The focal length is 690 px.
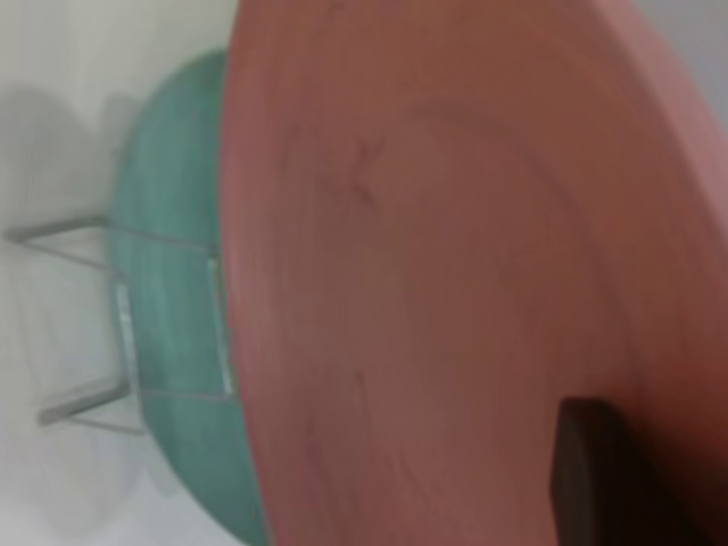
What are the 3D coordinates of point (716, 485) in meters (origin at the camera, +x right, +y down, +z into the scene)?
(0.052, 0.030, 0.101)

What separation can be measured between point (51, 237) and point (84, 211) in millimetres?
20

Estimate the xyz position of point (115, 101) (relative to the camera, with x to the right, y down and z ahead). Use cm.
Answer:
(-12.1, -8.9, 35.0)

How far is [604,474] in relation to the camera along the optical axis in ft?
0.32

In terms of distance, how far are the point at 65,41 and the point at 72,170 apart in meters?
0.06

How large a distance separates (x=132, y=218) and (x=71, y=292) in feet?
0.15

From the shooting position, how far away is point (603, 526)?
0.09 meters

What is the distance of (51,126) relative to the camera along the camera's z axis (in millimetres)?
330

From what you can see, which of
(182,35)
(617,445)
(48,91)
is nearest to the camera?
(617,445)

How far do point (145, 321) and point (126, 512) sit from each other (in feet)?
0.34

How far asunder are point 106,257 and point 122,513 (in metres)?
0.13

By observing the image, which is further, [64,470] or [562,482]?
[64,470]

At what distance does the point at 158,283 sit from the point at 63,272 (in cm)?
4.5

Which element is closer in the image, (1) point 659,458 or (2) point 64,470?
(1) point 659,458

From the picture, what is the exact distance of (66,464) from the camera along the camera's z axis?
0.34m

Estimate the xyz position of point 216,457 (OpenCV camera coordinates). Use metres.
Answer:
(-0.066, 0.084, 0.325)

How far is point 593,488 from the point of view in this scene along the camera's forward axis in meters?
0.10

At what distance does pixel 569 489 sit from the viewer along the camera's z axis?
11.5 cm

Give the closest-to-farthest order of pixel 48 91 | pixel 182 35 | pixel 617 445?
pixel 617 445 < pixel 48 91 < pixel 182 35

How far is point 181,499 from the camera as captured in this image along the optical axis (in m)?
0.38

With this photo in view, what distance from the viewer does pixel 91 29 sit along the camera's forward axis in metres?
0.34

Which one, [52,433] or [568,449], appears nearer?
[568,449]

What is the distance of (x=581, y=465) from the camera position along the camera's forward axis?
4.19 inches
